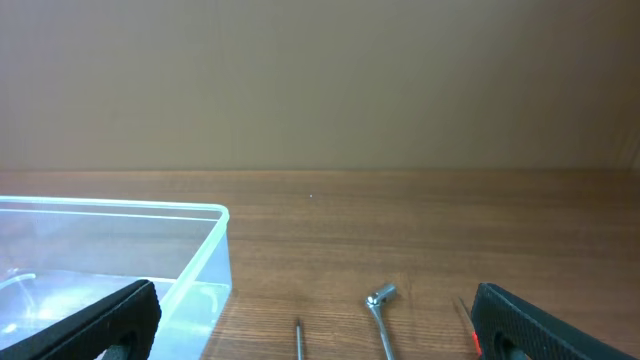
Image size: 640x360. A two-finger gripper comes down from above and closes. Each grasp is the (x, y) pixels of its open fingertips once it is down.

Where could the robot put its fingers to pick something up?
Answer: [[371, 289], [392, 311]]

